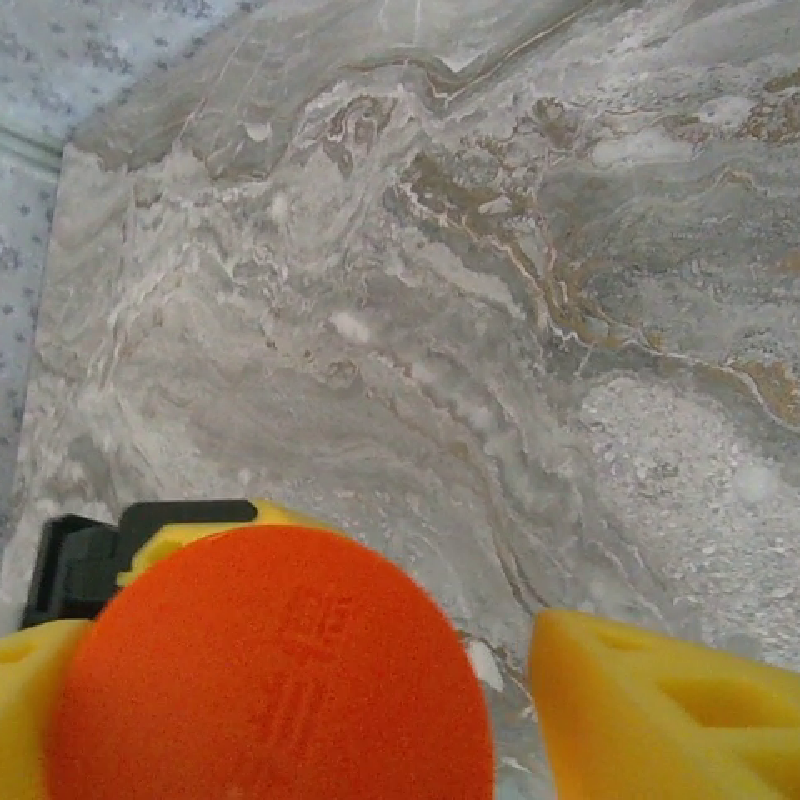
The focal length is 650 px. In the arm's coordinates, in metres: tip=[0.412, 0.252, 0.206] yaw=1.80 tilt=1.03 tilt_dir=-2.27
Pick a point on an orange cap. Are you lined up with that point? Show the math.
Orange cap: pixel (274, 665)
Spot straight below the gripper: (314, 647)
Offset right in the picture ≈ 0.011 m, after correcting for the viewing angle (in raw pixels, the point is left of the landing spot)
Offset up in the picture ≈ -0.001 m
Picture right, in the arm's axes = (cos(yaw), sin(yaw)) = (cos(1.80), sin(1.80)) = (-0.227, 0.974)
Picture up, in the arm's axes = (-sin(yaw), cos(yaw)) = (-0.974, -0.227)
Move = offset right × picture right + offset up × picture up = 0.011 × (-0.227, 0.974) + (-0.001) × (-0.974, -0.227) = (-0.002, 0.011) m
New position = tip + move = (0.412, 0.252) + (-0.002, 0.011) = (0.410, 0.263) m
Length of the move = √((-0.002)² + 0.011²) = 0.011 m
Lined up (within 0.02 m)? 0.011 < 0.02, so yes
